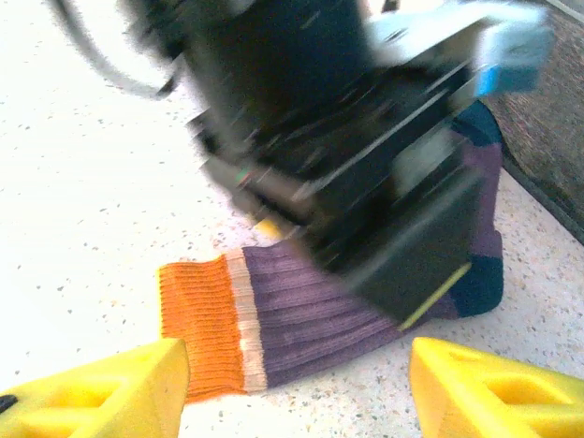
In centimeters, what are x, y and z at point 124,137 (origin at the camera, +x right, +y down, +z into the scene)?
(-13.1, -6.4, 28.6)

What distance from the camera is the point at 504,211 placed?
0.275 meters

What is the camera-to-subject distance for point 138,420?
0.219 feet

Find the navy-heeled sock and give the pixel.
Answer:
(311, 315)

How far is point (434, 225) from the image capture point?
11.0 centimetres

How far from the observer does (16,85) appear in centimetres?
30.7

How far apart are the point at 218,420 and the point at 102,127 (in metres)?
0.233

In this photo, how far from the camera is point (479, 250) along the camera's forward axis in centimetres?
23.6

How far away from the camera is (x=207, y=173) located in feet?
0.455

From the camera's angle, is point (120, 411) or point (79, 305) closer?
point (120, 411)

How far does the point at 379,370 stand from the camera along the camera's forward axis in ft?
0.682

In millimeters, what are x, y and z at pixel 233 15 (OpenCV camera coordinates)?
(-13, -46, 83)

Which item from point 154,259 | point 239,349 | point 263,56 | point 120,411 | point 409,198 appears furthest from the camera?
point 154,259

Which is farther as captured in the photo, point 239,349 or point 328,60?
point 239,349

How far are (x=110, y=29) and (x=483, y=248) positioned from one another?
1.266 ft

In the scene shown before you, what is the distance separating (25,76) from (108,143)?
114 mm

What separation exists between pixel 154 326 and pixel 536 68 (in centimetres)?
22.2

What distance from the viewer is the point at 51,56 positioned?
0.331m
